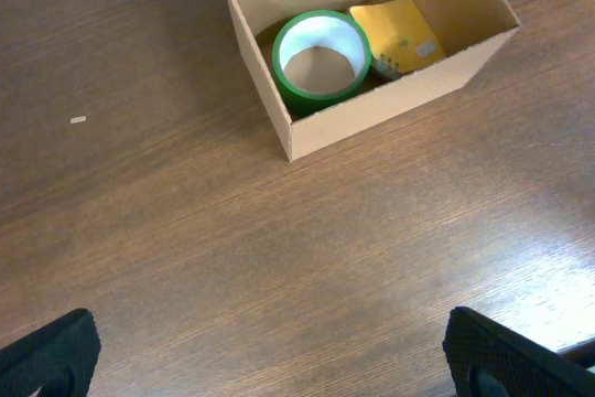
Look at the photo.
Please report the left/right offset of the green tape roll at (323,28) from the gripper. (in cm)
4.5cm to the right
Please estimate how far the green tape roll at (323,28) lies ahead of the gripper tips along its pointing axis. (in cm)
Approx. 31.8cm
Seen from my wrist camera, is the green tape roll at (323,28) above or below my line, and how far? (in cm)
6.9cm up
